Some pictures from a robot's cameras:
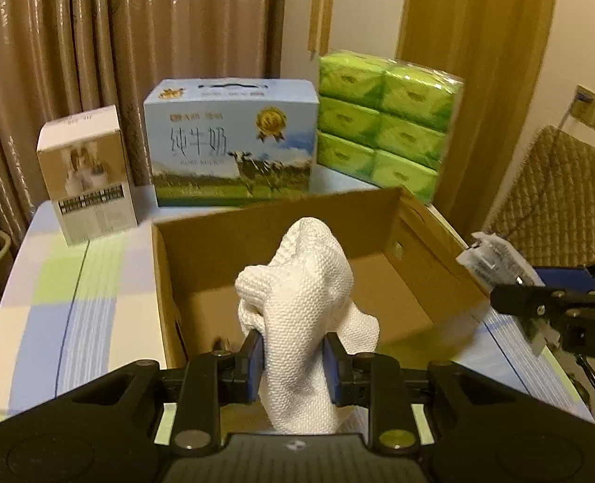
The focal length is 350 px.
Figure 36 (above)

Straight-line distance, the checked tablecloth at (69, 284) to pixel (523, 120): 116 centimetres.
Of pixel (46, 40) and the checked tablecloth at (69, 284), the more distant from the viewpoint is pixel (46, 40).
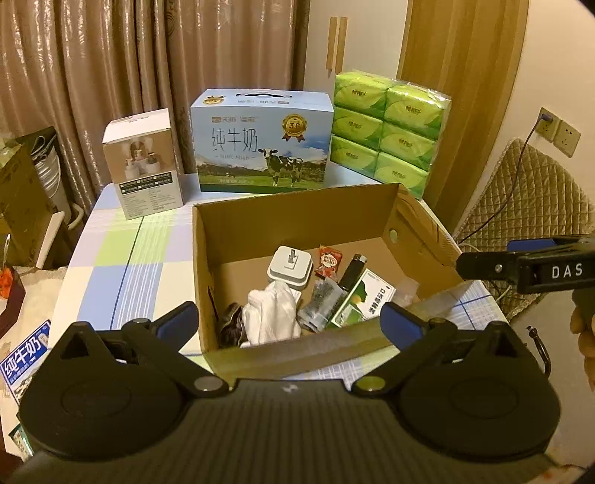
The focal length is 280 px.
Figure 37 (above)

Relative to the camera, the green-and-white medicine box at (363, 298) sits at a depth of 38 centimetres.
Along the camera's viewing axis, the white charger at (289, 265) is 42 centimetres out.
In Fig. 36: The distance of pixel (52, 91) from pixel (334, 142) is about 115 centimetres.
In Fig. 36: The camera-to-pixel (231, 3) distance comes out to 112 centimetres.
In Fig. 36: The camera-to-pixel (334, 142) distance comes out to 70 centimetres.
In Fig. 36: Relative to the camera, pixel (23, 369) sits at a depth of 33 centimetres.
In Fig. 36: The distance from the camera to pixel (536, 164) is 77 centimetres.
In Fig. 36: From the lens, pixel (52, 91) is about 104 centimetres away.
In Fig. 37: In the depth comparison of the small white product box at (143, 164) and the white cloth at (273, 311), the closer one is the white cloth.
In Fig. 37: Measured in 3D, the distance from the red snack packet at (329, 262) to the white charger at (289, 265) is 7 centimetres.
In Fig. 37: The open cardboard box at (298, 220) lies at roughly 43 centimetres from the camera.
